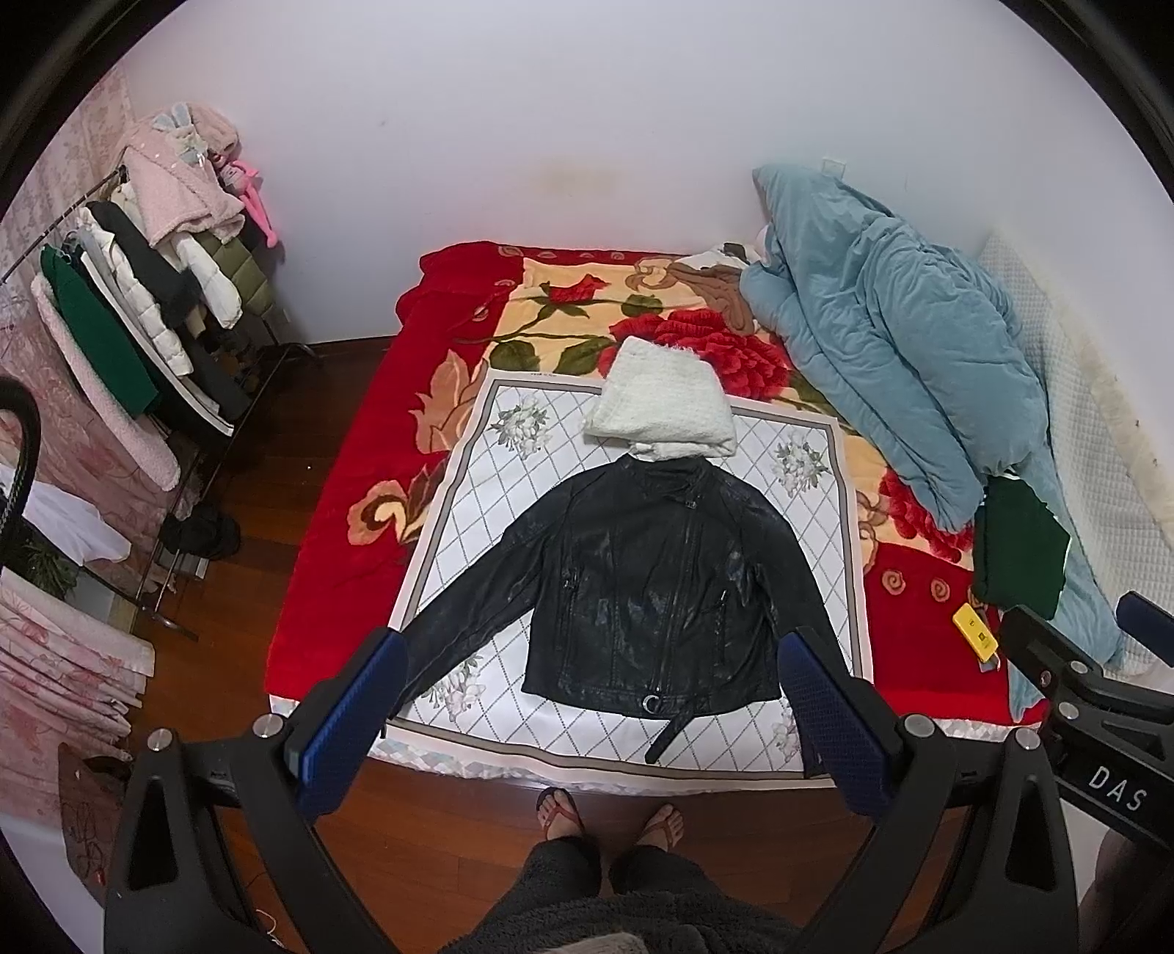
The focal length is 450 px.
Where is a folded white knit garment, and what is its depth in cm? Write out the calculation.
Pixel: (660, 404)
Edges: (602, 389), (735, 423)
Size in the image = sqrt((735 - 602)**2 + (423 - 389)**2) = 137 px
True size ~ 29.2 cm
Distance = focal length * true size / size in the image = 450 * 29.2 / 137 = 95.9 cm
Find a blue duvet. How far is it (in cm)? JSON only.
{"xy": [894, 352], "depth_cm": 86.6}
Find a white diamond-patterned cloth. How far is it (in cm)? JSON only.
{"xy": [513, 470], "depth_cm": 92.0}
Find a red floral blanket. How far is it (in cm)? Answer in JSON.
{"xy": [352, 514], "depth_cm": 85.2}
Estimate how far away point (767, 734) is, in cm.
62.8
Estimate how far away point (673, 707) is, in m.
0.646
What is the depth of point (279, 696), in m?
0.650
